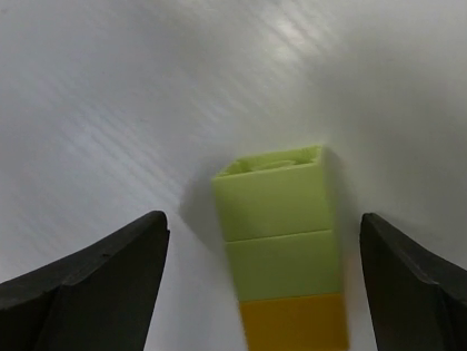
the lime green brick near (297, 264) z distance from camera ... 124mm
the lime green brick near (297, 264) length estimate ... 31mm
